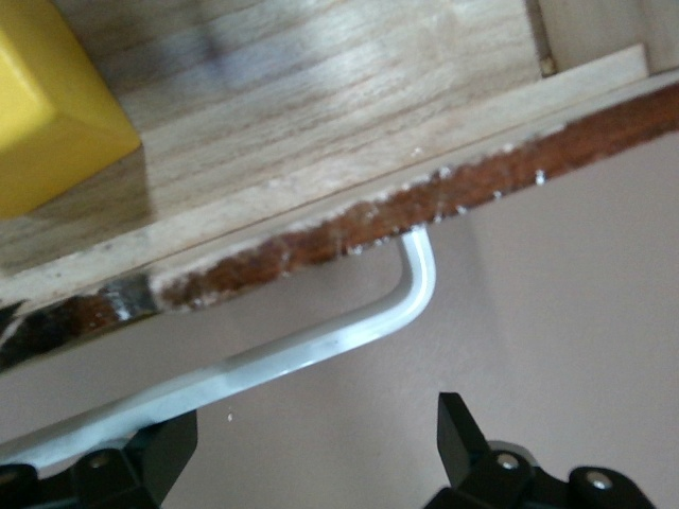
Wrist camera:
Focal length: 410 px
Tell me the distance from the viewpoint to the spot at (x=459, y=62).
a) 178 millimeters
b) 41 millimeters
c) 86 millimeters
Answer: a) 178 millimeters
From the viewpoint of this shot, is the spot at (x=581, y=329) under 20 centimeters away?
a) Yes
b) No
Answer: b) No
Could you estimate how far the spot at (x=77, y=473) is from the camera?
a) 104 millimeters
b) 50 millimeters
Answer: a) 104 millimeters
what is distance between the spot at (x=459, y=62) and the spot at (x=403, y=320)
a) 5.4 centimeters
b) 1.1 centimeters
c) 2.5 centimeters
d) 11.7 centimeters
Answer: d) 11.7 centimeters
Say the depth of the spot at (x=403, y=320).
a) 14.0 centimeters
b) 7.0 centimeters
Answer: a) 14.0 centimeters
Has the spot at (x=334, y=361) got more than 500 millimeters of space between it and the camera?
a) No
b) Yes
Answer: a) No
